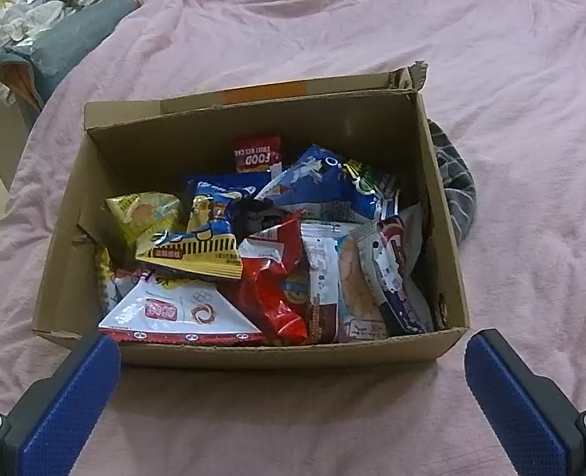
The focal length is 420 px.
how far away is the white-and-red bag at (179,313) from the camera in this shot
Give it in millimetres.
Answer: The camera is separated from the white-and-red bag at (179,313) by 263 mm.
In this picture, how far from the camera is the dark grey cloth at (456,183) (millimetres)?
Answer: The z-distance from the camera to the dark grey cloth at (456,183) is 378 mm.
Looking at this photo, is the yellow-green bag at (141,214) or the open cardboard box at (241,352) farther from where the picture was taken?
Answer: Of the yellow-green bag at (141,214) and the open cardboard box at (241,352), the one with the larger depth is the yellow-green bag.
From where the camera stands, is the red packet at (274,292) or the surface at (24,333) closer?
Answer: The red packet at (274,292) and the surface at (24,333) differ in depth, and the closer of them is the red packet at (274,292).
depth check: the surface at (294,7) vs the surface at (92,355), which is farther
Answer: Between the surface at (294,7) and the surface at (92,355), the object deeper in the scene is the surface at (294,7).
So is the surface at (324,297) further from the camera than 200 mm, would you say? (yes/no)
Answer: Yes
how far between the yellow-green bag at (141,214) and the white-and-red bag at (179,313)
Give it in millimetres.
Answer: Straight-line distance, the yellow-green bag at (141,214) to the white-and-red bag at (179,313): 106 mm.
